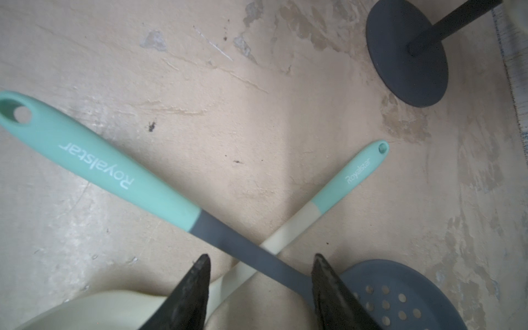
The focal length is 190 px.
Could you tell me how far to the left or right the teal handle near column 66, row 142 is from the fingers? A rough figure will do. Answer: Estimate: 10 centimetres left.
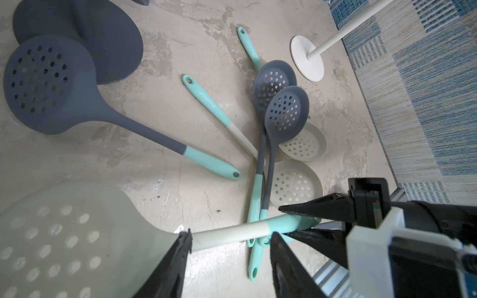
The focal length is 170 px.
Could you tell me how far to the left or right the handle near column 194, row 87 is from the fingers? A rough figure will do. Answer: Estimate: 6 centimetres left.
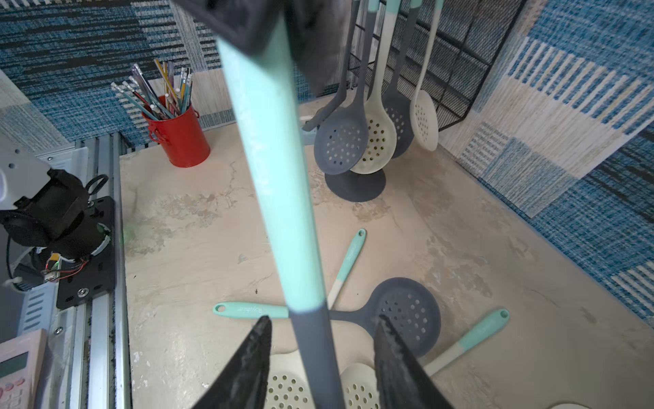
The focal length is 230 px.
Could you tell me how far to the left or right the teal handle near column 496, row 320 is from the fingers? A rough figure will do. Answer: Estimate: 27 centimetres right.
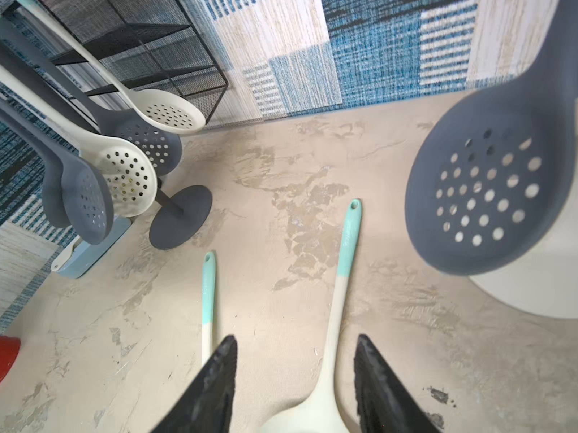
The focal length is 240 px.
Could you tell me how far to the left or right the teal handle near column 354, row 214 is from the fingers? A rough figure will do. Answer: Estimate: 7 centimetres right.
